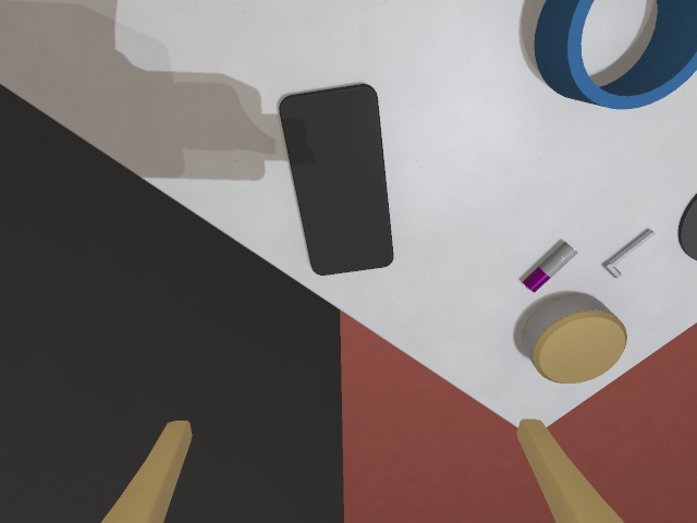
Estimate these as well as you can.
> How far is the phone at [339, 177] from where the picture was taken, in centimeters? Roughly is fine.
33 centimeters
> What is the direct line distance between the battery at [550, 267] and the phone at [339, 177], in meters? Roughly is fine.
0.20 meters
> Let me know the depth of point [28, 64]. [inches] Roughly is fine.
11 inches
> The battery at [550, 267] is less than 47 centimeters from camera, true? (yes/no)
yes
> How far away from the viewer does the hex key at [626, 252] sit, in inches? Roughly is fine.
14 inches
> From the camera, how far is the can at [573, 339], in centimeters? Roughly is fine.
37 centimeters
